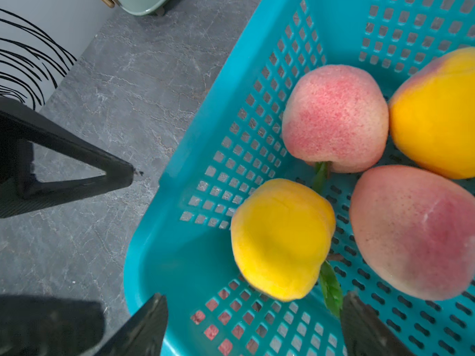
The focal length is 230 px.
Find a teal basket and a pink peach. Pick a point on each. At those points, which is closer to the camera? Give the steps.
Teal basket: pixel (377, 8), depth ≈ 17.4 cm
Pink peach: pixel (335, 119), depth ≈ 14.6 cm
Compare the depths: 14.6 < 17.4
Closer to the camera: pink peach
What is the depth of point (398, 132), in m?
0.16
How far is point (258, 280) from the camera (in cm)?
14.5
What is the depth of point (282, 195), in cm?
15.5
